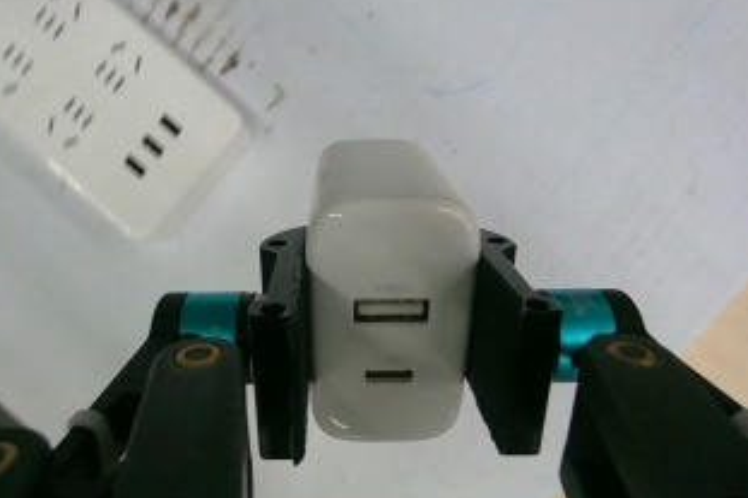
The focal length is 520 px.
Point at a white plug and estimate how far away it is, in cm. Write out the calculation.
Position in the image: (393, 234)
Edges: (311, 289), (472, 289)
Size in the image = 472 - 311 = 161 px
Actual size ≈ 3.1 cm
Depth = focal length * actual size / size in the image = 520 * 3.1 / 161 = 10.0 cm
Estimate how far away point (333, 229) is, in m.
0.10
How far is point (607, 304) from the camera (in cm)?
9.0
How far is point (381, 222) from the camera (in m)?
0.10
